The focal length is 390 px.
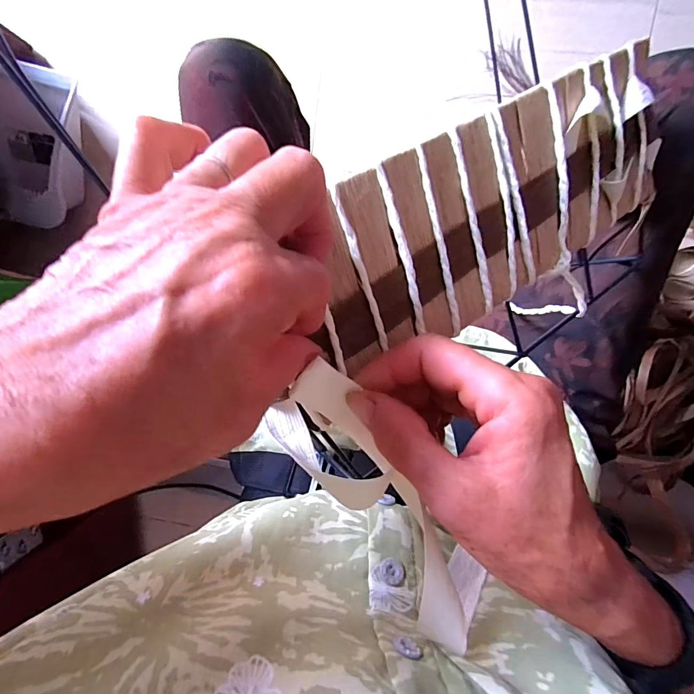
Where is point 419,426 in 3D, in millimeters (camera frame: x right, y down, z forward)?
(30, 32, 158)

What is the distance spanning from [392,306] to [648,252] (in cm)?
26.2

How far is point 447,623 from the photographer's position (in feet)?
0.518

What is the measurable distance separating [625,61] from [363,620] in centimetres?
36.1

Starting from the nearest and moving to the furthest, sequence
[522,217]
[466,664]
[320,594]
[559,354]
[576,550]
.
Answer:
[576,550], [466,664], [320,594], [522,217], [559,354]

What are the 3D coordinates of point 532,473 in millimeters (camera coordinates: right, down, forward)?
(66, 45, 137)

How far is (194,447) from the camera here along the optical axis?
0.108m

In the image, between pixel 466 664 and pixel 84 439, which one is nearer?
pixel 84 439

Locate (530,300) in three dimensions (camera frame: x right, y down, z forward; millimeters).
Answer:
(181, -46, 382)

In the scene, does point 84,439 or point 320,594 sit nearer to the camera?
point 84,439

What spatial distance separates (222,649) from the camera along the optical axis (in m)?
0.147

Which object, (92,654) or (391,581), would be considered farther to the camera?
(391,581)

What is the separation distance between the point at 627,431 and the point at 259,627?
2.581 ft

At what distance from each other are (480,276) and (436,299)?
1.29 inches

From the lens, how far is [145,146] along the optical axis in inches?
5.00

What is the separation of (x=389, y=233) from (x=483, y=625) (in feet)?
0.629

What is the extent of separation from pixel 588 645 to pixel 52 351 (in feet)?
0.775

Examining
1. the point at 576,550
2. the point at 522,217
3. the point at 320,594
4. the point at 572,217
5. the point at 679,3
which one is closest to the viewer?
the point at 576,550

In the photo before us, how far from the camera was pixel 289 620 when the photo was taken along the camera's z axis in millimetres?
166

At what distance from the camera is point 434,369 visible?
0.523ft

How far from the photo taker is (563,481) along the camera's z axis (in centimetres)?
13.6

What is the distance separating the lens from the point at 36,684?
0.427 feet

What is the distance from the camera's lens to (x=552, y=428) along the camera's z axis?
0.137m
